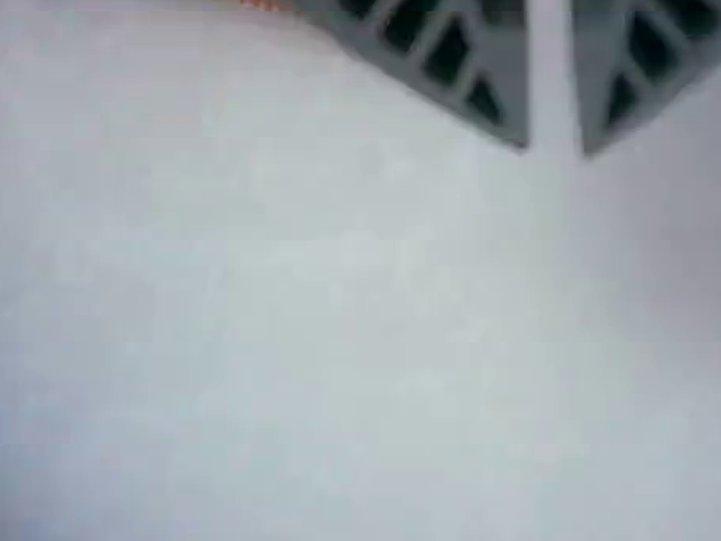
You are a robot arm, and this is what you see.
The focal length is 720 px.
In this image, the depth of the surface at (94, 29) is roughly 18.5 cm.
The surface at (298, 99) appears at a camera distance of 18.5 cm.
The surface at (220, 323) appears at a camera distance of 18.0 cm.
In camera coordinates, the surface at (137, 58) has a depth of 18.5 cm.
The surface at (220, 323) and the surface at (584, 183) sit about 9.8 cm from each other.
